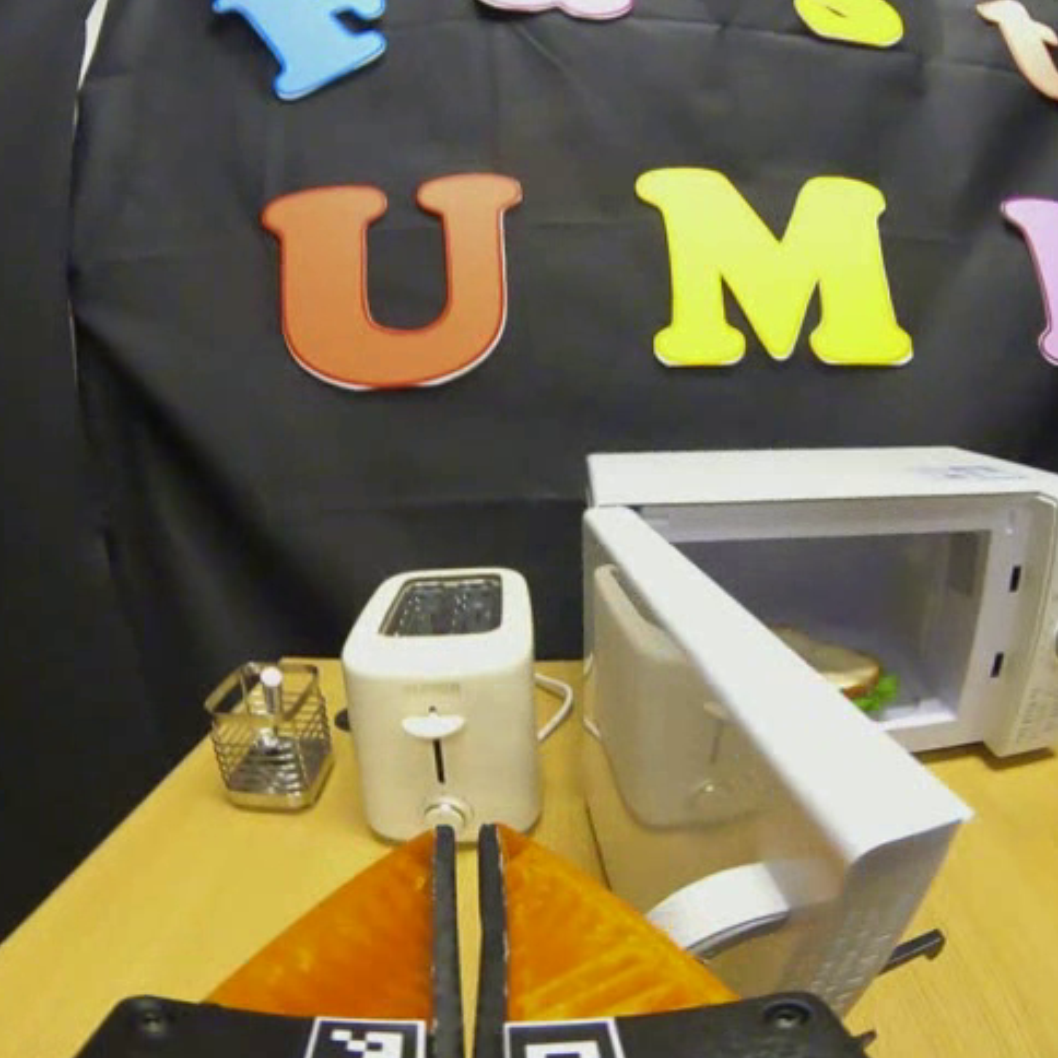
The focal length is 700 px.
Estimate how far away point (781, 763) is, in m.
0.127
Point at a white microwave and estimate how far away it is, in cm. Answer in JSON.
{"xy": [877, 582], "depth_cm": 54.6}
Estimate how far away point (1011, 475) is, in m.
0.414
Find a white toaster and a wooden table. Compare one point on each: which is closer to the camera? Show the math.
White toaster: pixel (440, 702), depth ≈ 37.0 cm
Wooden table: pixel (145, 932), depth ≈ 31.4 cm
Compare the depths: 31.4 < 37.0
Closer to the camera: wooden table
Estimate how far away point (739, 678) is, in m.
0.168
